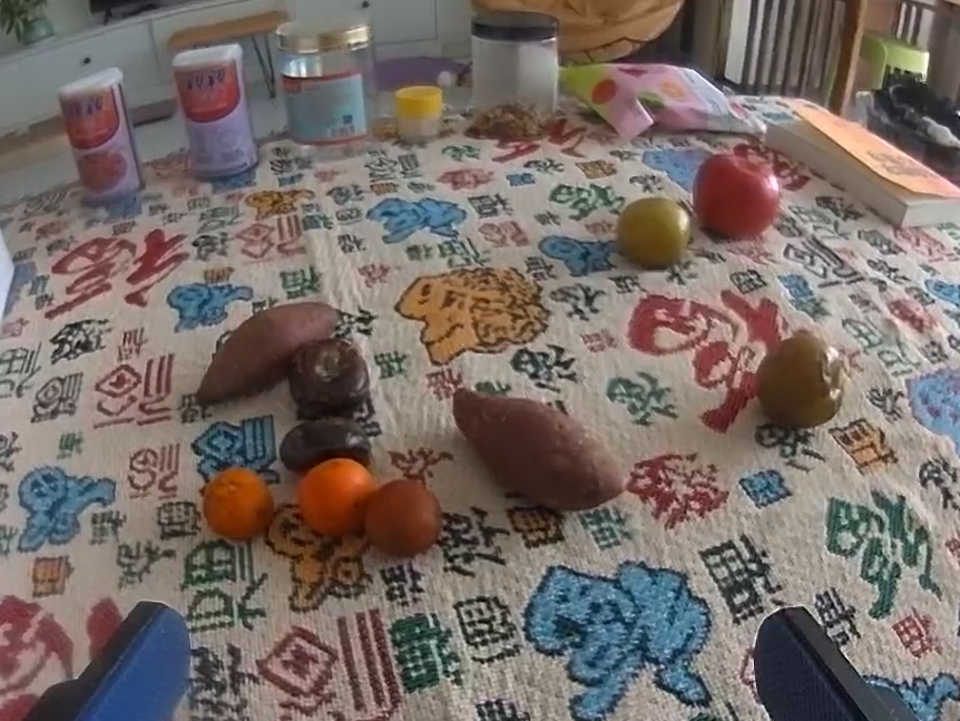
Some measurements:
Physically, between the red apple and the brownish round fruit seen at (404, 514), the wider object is the red apple.
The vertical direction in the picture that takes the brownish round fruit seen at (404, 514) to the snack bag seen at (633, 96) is up.
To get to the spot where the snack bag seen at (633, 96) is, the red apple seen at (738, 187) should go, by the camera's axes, 3.8 centimetres to the left, 14.5 centimetres up and 15.0 centimetres forward.
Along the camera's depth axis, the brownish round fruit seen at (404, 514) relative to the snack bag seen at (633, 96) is closer.
